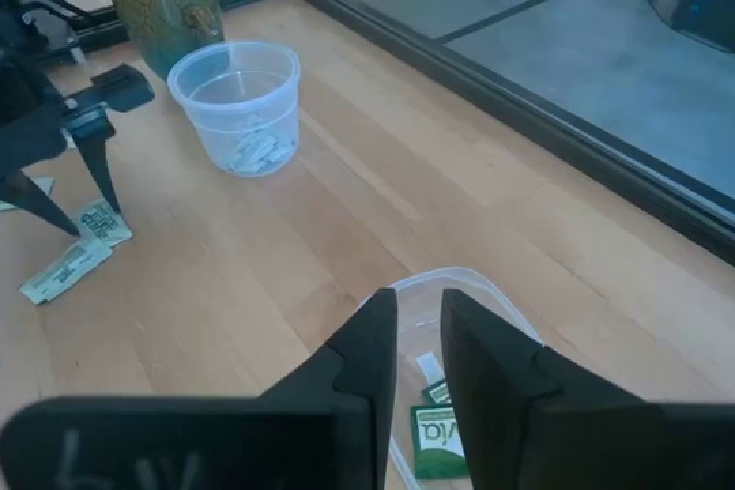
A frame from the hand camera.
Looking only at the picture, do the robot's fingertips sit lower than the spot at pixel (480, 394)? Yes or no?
No.
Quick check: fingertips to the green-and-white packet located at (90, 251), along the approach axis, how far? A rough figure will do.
Approx. 24 cm.
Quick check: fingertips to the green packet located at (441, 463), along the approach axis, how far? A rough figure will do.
Approx. 9 cm.
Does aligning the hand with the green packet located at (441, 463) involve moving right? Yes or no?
Yes.
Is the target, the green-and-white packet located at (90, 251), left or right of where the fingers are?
Left.
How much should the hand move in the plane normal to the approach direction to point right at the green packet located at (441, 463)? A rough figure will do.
Right by 3 cm and down by 14 cm.
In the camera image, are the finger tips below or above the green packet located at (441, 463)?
Above.
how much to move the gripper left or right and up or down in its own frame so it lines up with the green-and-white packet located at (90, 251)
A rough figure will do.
Left by 24 cm and down by 8 cm.
